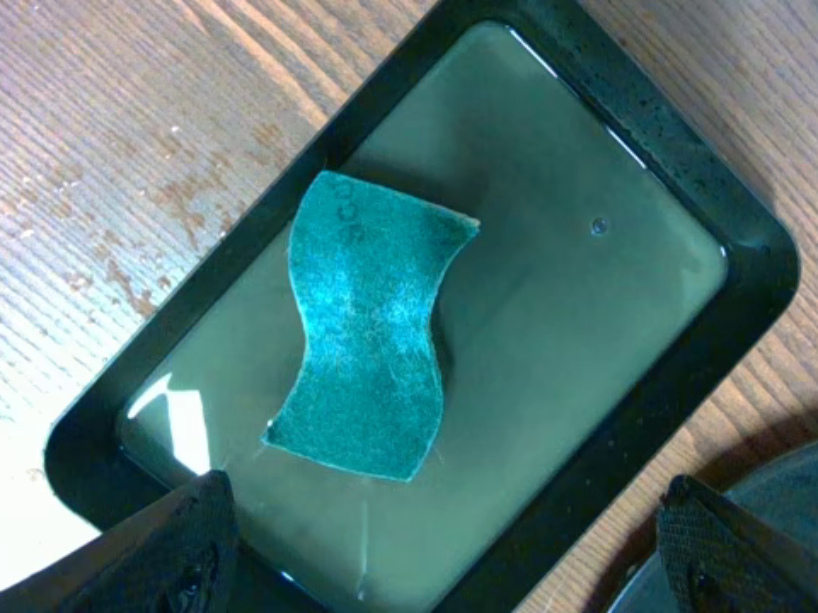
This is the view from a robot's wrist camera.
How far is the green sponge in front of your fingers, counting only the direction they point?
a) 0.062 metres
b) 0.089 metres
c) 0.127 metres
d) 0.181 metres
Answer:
c) 0.127 metres
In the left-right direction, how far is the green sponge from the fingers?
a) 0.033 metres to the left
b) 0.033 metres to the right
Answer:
a) 0.033 metres to the left
